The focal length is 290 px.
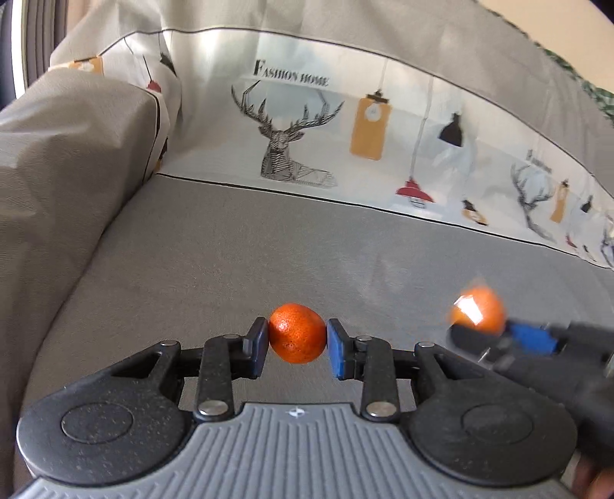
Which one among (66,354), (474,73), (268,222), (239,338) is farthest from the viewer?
(474,73)

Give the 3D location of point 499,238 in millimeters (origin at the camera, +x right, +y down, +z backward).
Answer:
(393, -33, -462)

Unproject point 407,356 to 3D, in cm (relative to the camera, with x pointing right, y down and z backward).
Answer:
(4.0, 3.7, -9.5)

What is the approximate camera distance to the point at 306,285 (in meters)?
0.309

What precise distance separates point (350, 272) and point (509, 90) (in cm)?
54.1

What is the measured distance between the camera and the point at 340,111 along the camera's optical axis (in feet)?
1.495

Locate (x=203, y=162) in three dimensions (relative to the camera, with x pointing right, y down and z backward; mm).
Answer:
(-155, -150, -431)

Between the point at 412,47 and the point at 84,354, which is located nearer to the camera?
the point at 84,354

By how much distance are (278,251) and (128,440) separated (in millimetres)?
296

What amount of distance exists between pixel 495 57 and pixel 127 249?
28.58 inches

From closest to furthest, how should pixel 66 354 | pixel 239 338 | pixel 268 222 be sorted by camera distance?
pixel 239 338, pixel 66 354, pixel 268 222

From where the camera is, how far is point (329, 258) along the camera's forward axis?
1.130 feet

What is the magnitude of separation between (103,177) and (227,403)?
0.275 metres

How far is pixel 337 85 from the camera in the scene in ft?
1.412

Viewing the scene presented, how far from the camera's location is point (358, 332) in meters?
0.281

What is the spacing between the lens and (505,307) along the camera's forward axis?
341 millimetres

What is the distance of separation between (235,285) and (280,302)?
1.94 inches

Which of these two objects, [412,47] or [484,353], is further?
[412,47]

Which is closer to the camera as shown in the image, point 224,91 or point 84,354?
point 84,354

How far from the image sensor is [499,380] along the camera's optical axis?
6.2 cm

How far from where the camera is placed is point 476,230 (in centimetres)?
46.2

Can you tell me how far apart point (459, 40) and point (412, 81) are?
0.150 meters

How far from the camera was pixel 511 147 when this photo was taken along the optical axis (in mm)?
478
